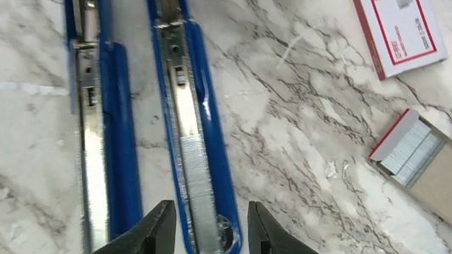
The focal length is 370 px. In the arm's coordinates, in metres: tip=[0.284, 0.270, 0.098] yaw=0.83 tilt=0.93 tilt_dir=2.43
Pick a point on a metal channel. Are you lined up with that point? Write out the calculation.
Metal channel: at (207, 240)
Spot straight below the gripper: (223, 199)
Gap right in the image ≈ -0.007 m
Gap up in the image ≈ -0.022 m
Image right, in the arm's axes = (cos(yaw), sin(yaw)) = (cos(0.83), sin(0.83)) = (0.675, 0.738)
Image up, in the arm's axes = (-sin(yaw), cos(yaw)) = (-0.738, 0.675)
Move = gap right × image right + gap up × image up = -0.007 × (0.675, 0.738) + (-0.022) × (-0.738, 0.675) = (0.012, -0.020) m
New position = tip + move = (0.284, 0.270) + (0.012, -0.020) = (0.296, 0.250) m
Distance to move = √(0.012² + (-0.020)²) = 0.023 m
Lined up (within 0.02 m)? 0.023 ≥ 0.02, so no
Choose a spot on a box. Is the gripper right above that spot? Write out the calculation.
Box: at (392, 2)
Spot straight below the gripper: (223, 199)
Gap right in the image ≈ 0.102 m
Gap up in the image ≈ 0.116 m
Image right, in the arm's axes = (cos(yaw), sin(yaw)) = (cos(0.83), sin(0.83)) = (0.675, 0.738)
Image up, in the arm's axes = (-sin(yaw), cos(yaw)) = (-0.738, 0.675)
Move = gap right × image right + gap up × image up = 0.102 × (0.675, 0.738) + 0.116 × (-0.738, 0.675) = (-0.017, 0.154) m
New position = tip + move = (0.284, 0.270) + (-0.017, 0.154) = (0.267, 0.424) m
Distance to move = √((-0.017)² + 0.154²) = 0.155 m
Lined up (within 0.02 m)? 0.155 ≥ 0.02, so no
